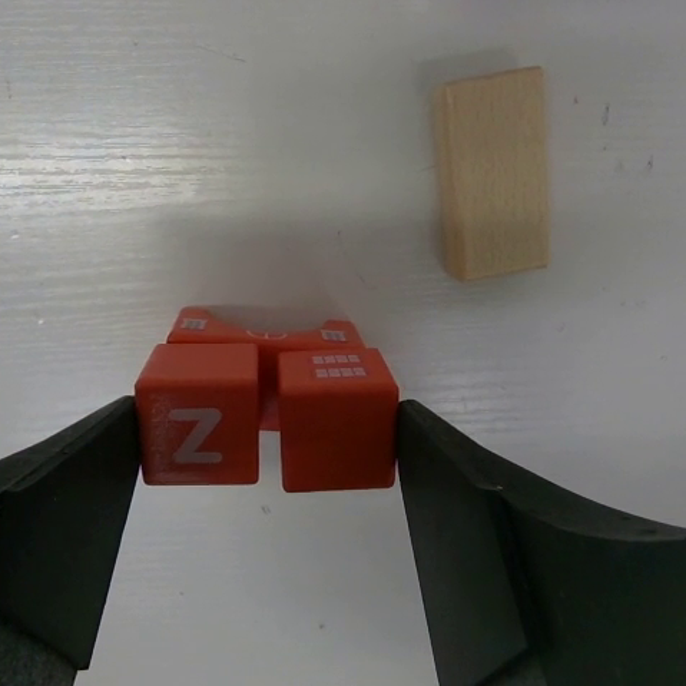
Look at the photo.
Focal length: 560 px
approach-axis distance from the jaw tips to the pale tan block @ (491,172) (cm): 6.3
the pale tan block @ (491,172) lateral side vs the fingertips: right
